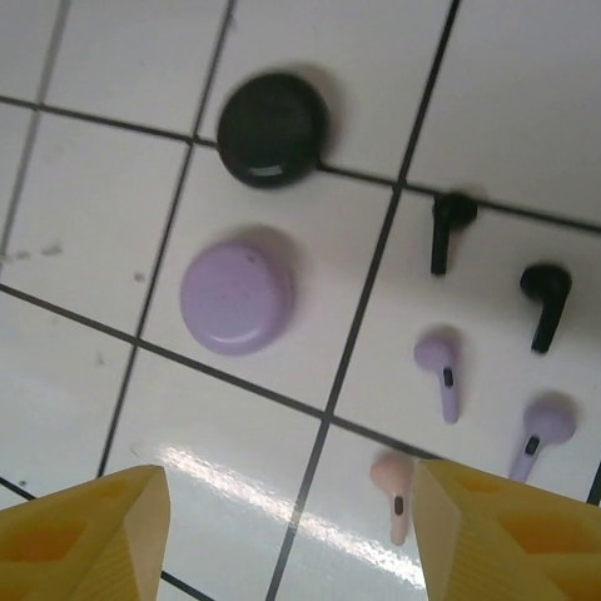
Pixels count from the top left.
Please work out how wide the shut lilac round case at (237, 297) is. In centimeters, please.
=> 4.8 cm, roughly.
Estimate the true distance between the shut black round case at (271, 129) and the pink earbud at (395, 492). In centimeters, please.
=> 15.3 cm or so.
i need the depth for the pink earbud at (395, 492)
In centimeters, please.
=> It's roughly 19.5 cm from the lens.
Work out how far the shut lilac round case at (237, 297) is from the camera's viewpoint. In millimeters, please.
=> I'd say 202 mm.
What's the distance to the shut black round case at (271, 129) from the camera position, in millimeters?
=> Approximately 199 mm.
